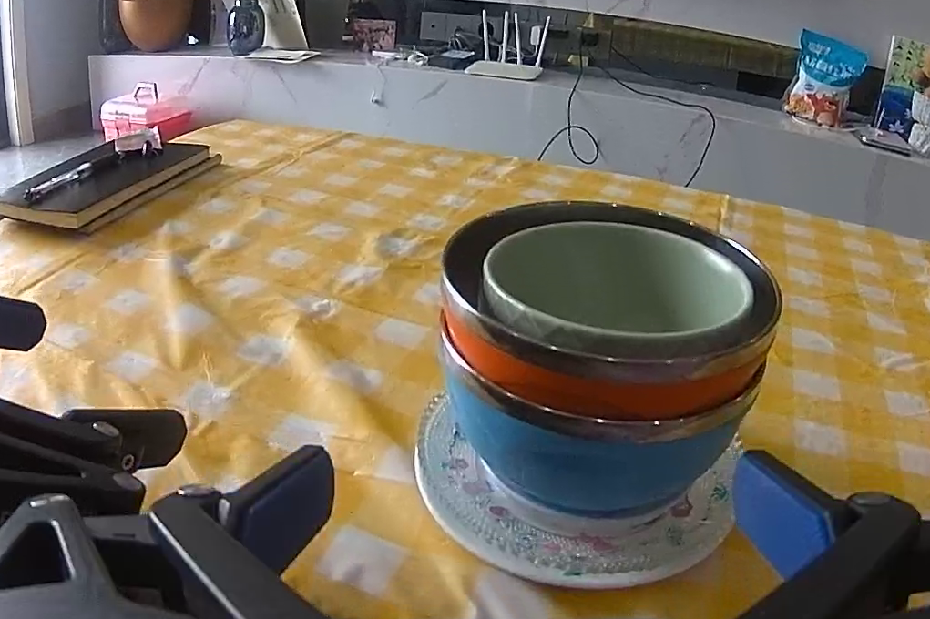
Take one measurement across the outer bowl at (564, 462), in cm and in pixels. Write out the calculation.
Actual size: about 9.6 cm
Opposite edges: (455, 418), (723, 450)
Size in the image = sqrt((723 - 455)^2 + (450 - 418)^2) = 270 px
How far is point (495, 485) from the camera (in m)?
0.276
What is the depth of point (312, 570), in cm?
24.5
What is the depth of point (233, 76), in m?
1.936
